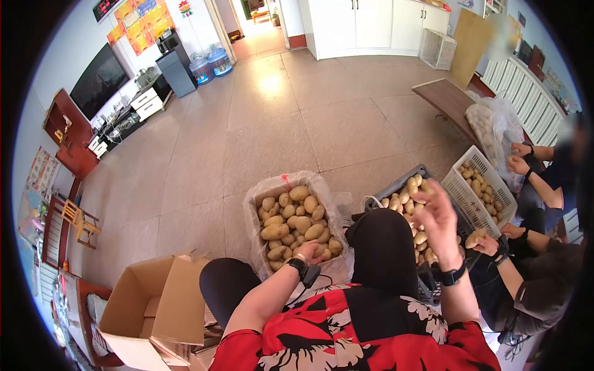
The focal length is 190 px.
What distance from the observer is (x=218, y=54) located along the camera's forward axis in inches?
66.18

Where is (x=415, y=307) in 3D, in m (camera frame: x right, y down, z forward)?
(0.194, 0.202, 0.234)

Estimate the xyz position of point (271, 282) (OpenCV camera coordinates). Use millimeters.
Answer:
(-73, 227, 423)

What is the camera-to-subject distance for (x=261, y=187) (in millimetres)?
858

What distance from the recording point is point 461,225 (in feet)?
1.848

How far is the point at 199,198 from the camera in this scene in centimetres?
110.7

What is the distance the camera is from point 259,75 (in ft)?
5.838

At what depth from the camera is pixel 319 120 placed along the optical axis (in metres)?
1.285

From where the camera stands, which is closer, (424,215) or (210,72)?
(424,215)

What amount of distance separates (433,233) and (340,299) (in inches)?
8.14

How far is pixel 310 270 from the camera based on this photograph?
0.502 m

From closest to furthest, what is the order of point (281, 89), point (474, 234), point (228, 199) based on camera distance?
point (474, 234) < point (228, 199) < point (281, 89)

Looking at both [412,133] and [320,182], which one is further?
[412,133]

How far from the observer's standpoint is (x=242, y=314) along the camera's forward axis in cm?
31.8

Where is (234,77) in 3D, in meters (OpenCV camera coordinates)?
(-0.798, -1.342, 1.891)

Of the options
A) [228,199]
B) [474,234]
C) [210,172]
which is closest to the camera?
[474,234]

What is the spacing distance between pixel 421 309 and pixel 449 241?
12.9 cm

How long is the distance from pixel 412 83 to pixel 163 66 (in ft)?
8.799

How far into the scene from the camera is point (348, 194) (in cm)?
98.0

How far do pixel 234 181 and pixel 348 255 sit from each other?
80.5 cm

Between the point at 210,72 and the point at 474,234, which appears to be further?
the point at 210,72

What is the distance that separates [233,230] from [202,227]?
22.4 cm

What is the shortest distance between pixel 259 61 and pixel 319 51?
2.612 ft
